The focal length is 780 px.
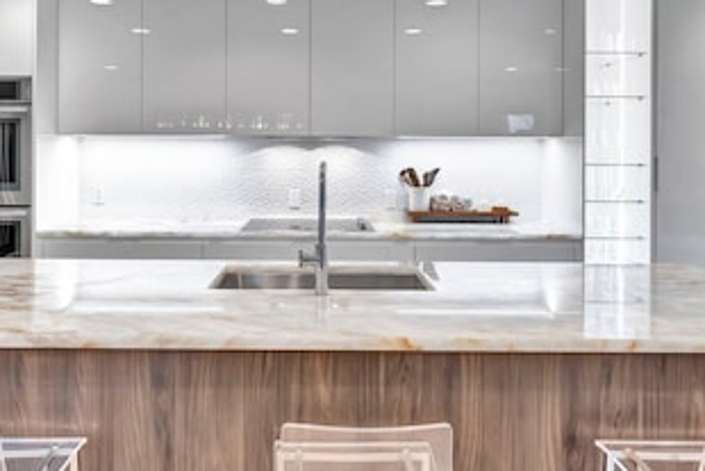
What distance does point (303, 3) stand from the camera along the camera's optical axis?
424cm

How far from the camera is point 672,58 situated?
4035 mm

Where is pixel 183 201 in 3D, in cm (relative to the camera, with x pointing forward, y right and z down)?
(475, -105, -22)

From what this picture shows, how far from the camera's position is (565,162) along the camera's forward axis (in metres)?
4.44

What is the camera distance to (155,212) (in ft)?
15.6

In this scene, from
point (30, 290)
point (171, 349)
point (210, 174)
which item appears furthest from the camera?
point (210, 174)

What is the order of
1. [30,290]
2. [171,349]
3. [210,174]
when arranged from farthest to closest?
[210,174]
[30,290]
[171,349]

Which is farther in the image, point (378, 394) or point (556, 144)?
point (556, 144)

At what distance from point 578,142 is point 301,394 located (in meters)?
2.72

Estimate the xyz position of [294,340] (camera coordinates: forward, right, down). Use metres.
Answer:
(1.76, -0.13, 0.23)

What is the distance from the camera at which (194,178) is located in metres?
4.74

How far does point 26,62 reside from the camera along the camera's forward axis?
3891 millimetres

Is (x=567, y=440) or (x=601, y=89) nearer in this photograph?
(x=567, y=440)

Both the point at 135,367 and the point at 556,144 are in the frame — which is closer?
the point at 135,367

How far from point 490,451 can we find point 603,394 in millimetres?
325

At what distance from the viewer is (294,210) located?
15.6ft

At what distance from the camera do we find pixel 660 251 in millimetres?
4143

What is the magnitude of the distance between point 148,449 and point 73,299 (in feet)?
1.47

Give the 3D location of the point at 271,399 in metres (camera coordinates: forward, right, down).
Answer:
(2.05, -0.21, 0.42)

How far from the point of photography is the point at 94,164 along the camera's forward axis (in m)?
4.68

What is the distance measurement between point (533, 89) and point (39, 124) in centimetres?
269

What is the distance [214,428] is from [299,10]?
282cm

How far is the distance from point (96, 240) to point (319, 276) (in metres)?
2.14
